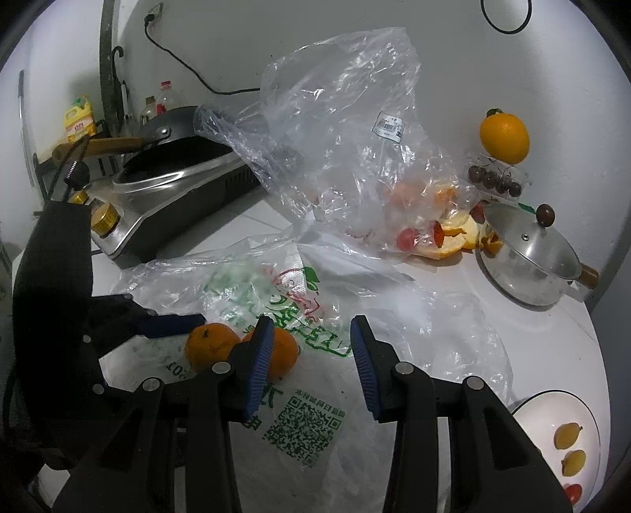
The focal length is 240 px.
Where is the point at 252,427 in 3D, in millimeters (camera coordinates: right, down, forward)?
(-41, 118, 135)

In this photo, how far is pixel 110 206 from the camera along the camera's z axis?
205 mm

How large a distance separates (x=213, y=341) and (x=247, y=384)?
93mm

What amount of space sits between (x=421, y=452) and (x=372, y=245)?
0.756 ft

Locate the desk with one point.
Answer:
(525, 336)

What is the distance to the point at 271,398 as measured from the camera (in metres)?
0.15

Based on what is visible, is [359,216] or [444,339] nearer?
[444,339]

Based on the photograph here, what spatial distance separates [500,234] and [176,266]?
349 millimetres

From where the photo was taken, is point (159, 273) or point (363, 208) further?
point (363, 208)

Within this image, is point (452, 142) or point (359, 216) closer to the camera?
point (359, 216)

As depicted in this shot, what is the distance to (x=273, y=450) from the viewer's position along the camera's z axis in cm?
12.3

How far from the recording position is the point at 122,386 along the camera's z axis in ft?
0.46

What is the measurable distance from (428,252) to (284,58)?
9.92 inches

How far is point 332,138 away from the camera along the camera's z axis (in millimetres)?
234

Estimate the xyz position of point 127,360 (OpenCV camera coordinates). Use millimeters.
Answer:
(-168, 94, 160)

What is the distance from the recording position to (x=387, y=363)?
8.1 centimetres

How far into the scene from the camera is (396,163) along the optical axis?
0.784 ft

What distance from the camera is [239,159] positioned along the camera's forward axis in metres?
0.33
